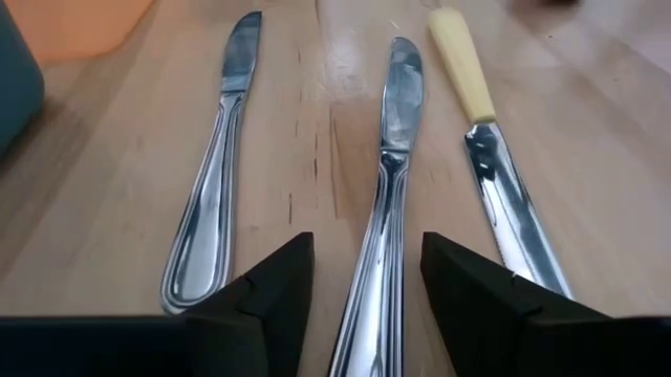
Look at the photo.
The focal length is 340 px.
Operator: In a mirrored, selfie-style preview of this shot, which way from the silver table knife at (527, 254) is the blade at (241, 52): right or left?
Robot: right
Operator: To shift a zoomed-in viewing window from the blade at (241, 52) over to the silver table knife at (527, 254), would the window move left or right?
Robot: right
